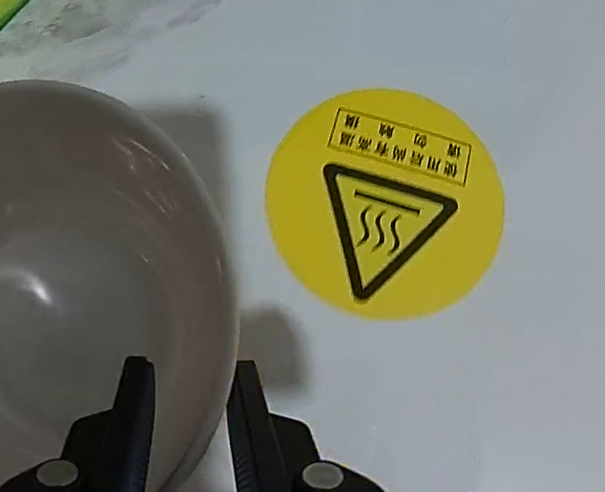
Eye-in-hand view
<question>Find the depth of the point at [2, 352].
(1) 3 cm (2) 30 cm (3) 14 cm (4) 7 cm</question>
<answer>(3)</answer>
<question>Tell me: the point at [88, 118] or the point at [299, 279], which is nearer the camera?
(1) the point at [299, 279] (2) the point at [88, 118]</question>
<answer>(2)</answer>
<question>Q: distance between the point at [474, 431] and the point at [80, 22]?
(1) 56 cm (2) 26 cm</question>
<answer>(2)</answer>
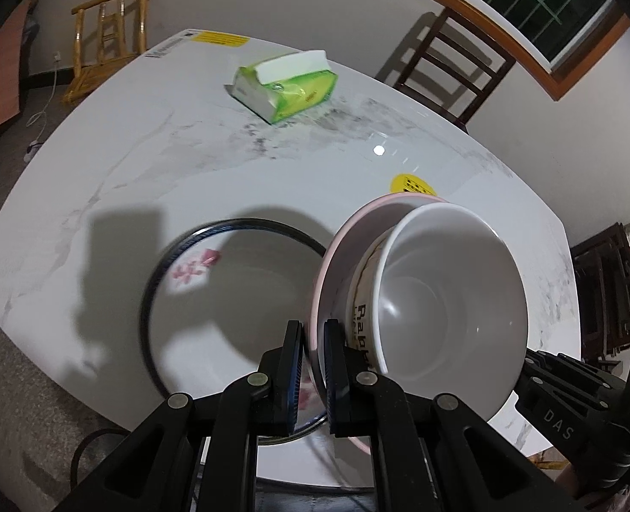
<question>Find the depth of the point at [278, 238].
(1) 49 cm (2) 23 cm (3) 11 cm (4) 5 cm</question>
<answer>(2)</answer>
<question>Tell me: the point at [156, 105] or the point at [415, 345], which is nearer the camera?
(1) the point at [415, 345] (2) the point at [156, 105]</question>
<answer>(1)</answer>
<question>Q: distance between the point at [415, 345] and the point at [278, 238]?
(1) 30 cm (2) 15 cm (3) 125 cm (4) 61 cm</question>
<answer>(2)</answer>
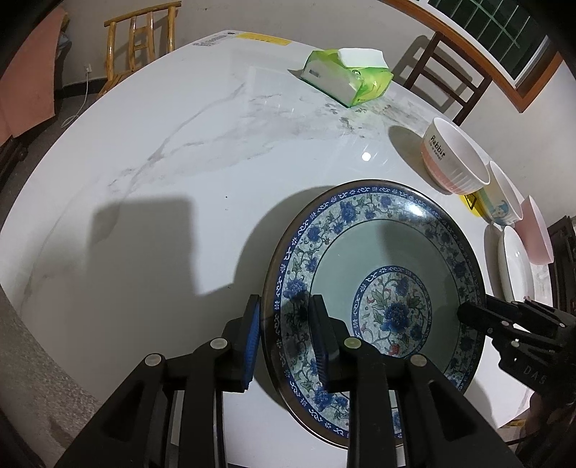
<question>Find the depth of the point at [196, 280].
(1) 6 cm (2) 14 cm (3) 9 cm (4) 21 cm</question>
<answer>(2)</answer>
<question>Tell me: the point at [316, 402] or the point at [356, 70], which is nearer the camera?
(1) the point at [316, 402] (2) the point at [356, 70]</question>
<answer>(1)</answer>
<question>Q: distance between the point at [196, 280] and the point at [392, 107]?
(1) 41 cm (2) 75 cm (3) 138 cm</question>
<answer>(1)</answer>
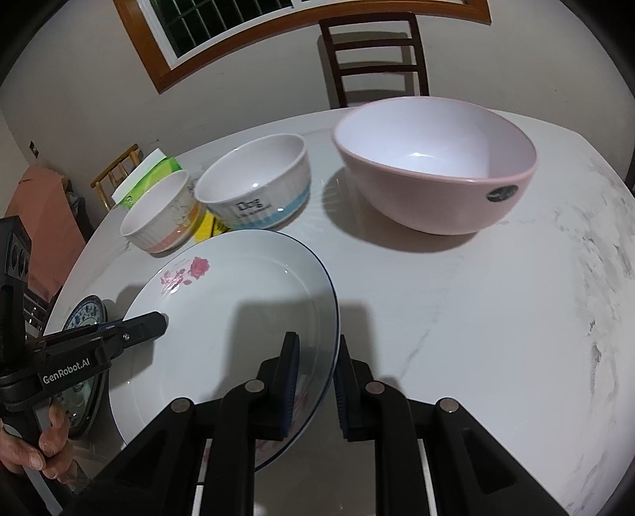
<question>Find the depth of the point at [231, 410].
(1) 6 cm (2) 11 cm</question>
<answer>(1)</answer>
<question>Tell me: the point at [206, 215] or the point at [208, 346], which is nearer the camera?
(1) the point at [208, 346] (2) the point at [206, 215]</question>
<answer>(1)</answer>
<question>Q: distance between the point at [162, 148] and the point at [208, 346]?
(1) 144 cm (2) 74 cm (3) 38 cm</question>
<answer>(1)</answer>
